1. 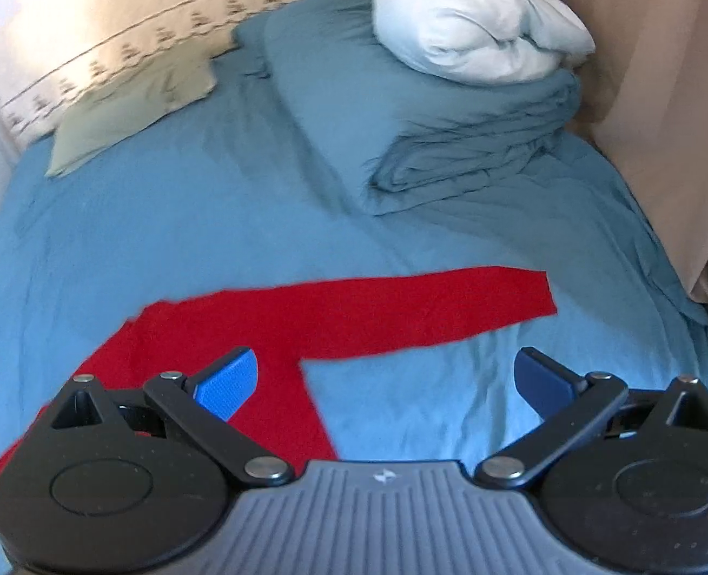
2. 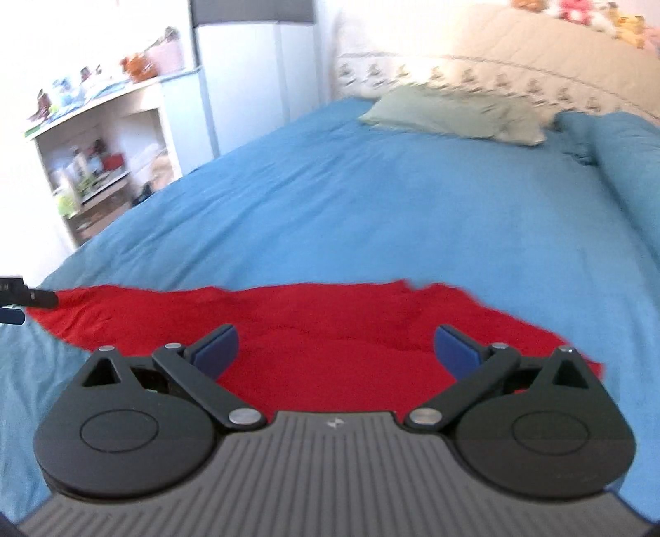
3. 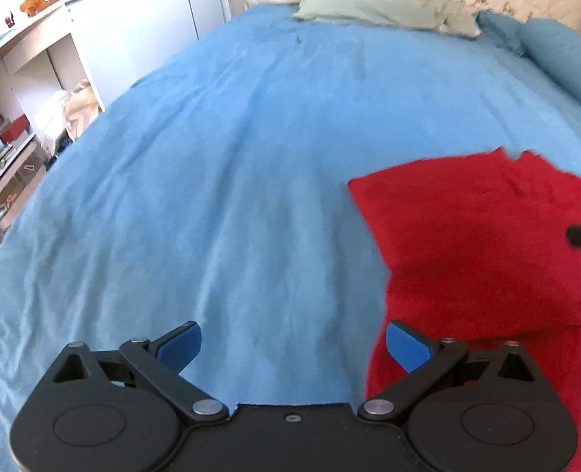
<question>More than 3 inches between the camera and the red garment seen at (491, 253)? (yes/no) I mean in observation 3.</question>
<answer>yes</answer>
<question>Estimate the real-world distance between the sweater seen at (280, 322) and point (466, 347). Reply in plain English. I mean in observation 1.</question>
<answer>They're about 11.7 inches apart.</answer>
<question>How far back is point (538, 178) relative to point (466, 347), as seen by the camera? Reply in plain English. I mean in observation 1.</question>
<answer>6.8 inches, approximately.</answer>
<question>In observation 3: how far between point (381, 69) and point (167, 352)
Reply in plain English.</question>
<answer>It comes to 21.0 inches.</answer>
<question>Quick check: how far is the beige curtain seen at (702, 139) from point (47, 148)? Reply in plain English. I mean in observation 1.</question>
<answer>I get 80.0 inches.</answer>
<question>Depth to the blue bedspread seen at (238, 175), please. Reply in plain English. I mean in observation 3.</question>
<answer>It's 10.8 inches away.</answer>
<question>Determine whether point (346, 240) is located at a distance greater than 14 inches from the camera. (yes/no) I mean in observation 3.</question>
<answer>no</answer>
